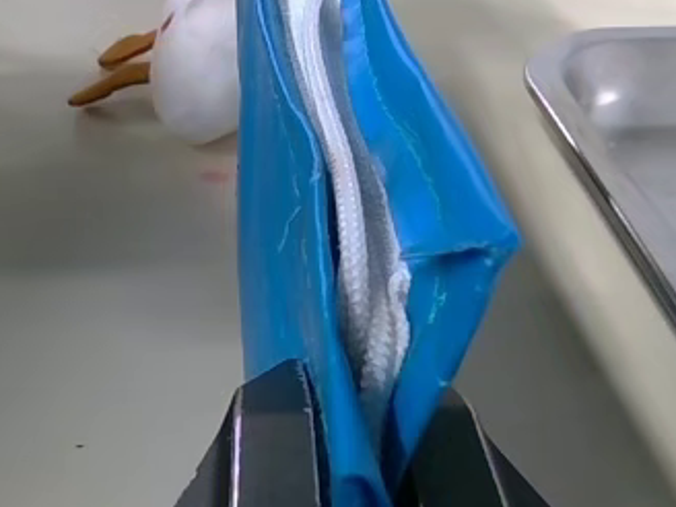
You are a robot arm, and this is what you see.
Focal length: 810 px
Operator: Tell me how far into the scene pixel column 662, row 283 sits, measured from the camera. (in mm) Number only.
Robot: 210
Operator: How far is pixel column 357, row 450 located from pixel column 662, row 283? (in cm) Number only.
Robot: 16.3
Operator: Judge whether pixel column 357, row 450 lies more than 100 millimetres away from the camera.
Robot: no
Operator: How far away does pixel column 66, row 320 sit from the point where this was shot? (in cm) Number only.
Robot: 19.5
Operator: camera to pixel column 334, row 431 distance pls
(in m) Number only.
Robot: 0.069
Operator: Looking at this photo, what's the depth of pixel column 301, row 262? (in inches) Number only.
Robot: 3.7
